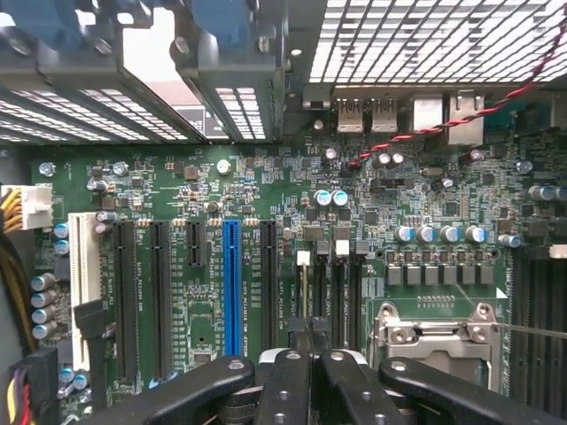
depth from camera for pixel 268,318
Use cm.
Estimated at 19.6cm.
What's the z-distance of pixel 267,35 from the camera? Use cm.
Close to 8.6cm.
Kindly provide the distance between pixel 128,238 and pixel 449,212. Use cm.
Around 18.1cm.
